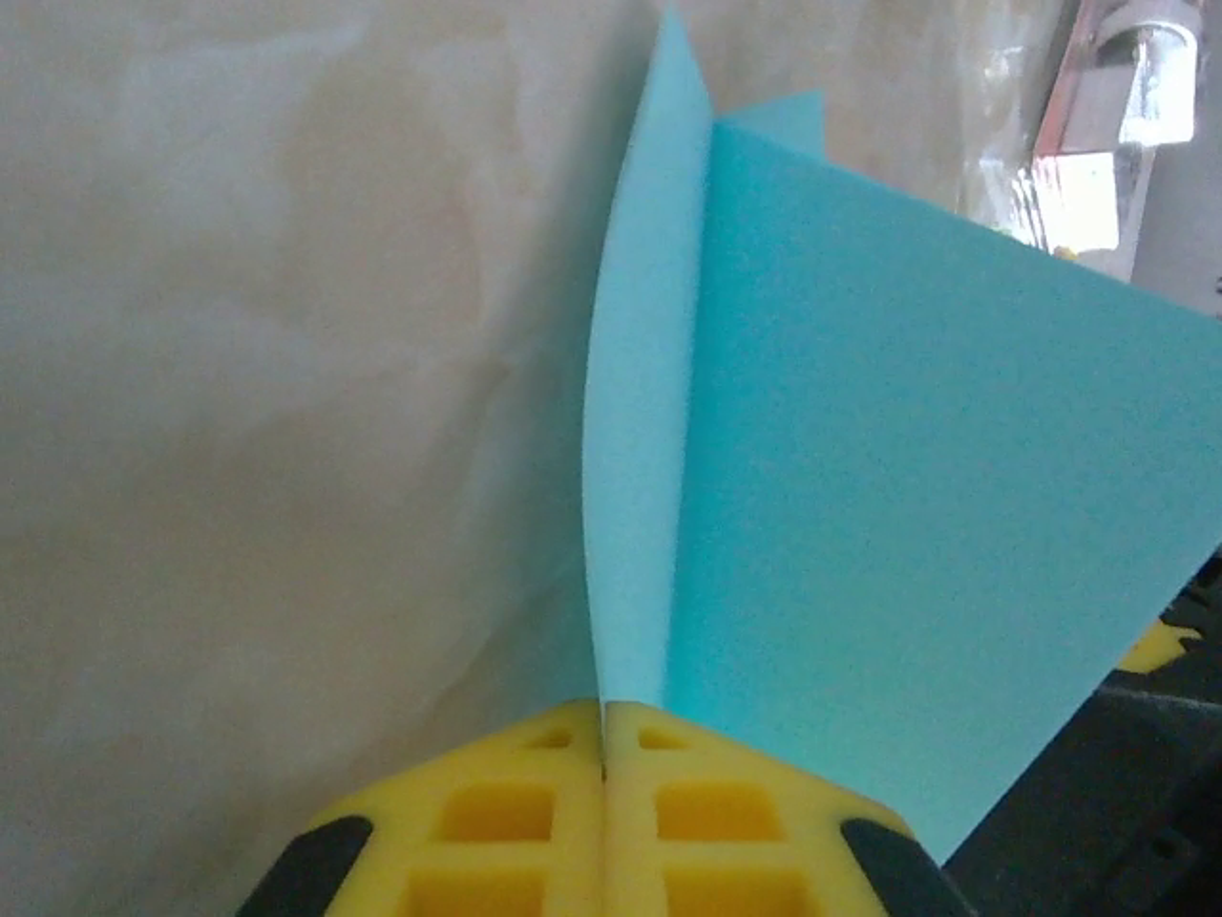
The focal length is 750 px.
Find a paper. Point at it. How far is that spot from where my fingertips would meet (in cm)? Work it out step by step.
Where the fingertips would meet: at (604, 739), depth: about 9.4 cm
Paper: at (951, 482), depth: about 9.3 cm
Forward = object depth - fingertip depth = 9.3 - 9.4 = -0.1 cm
Right of the fingertips: about 4.3 cm
Down from the fingertips: about -3.2 cm
Straight-line distance = sqrt(forward^2 + right^2 + down^2) = sqrt((-0.1)^2 + 4.3^2 + (-3.2)^2) = 5.4 cm
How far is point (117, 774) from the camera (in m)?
0.061
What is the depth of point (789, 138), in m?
0.117
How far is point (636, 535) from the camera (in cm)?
10.2
